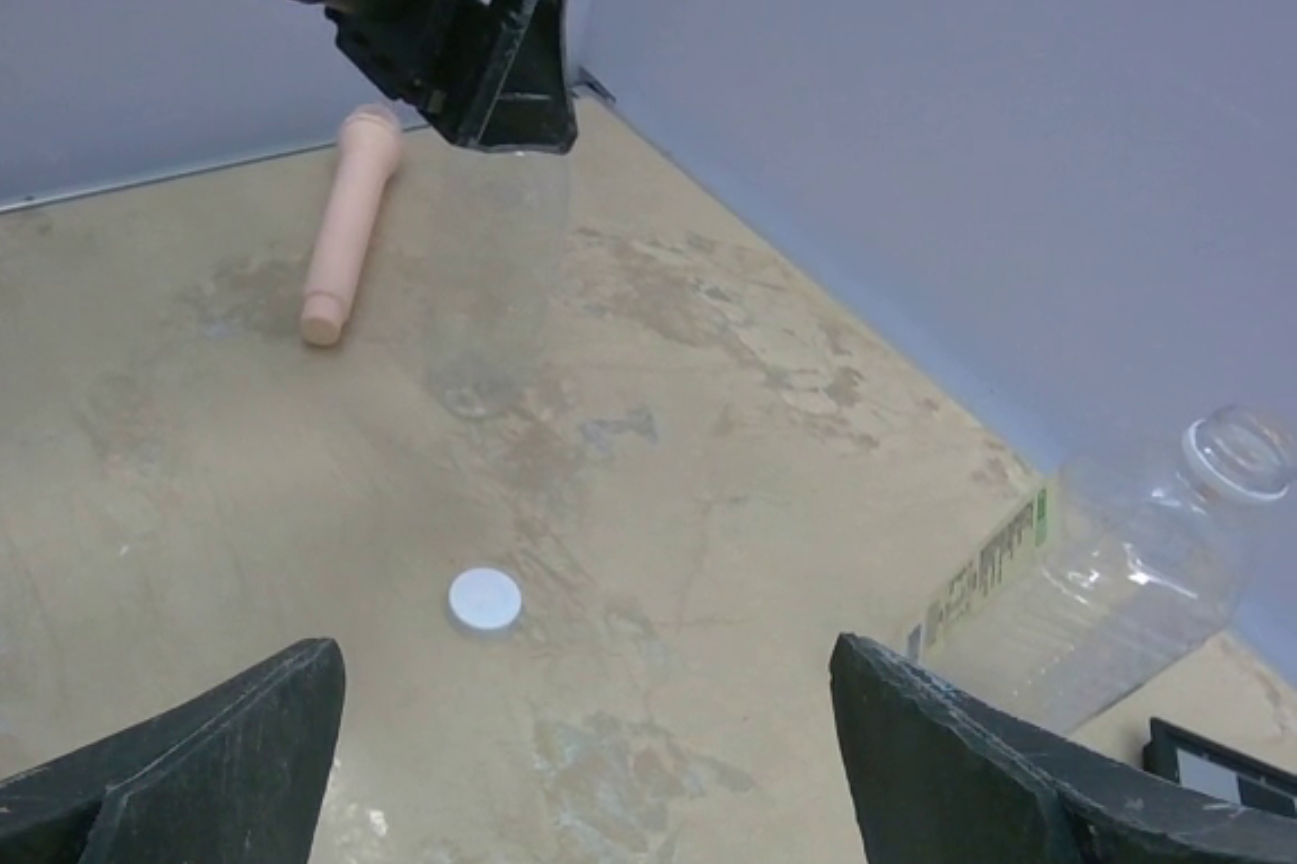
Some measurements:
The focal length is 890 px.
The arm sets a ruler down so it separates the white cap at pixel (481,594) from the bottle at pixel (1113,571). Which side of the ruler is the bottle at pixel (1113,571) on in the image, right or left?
right
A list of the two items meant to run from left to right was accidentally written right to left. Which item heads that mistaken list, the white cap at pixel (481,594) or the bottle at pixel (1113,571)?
the bottle
